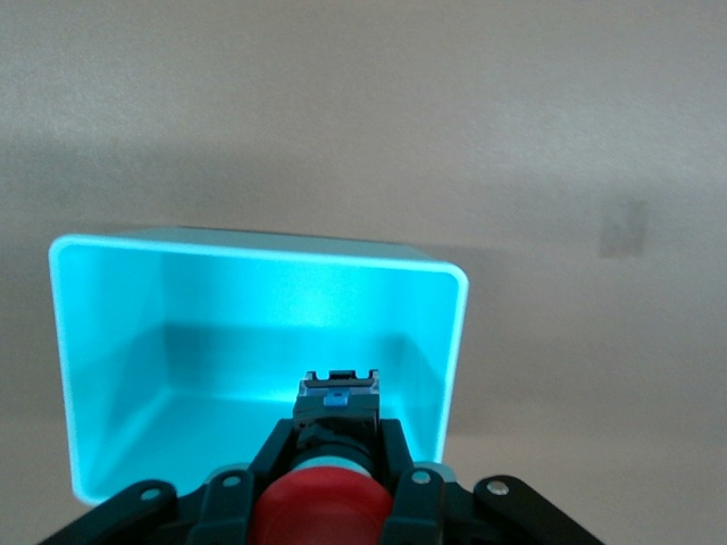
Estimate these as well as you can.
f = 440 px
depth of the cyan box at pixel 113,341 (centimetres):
18.8
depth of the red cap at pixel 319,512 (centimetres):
9.5
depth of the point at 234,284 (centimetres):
22.7
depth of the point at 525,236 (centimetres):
22.8
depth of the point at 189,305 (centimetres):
22.9
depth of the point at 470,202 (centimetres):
22.2
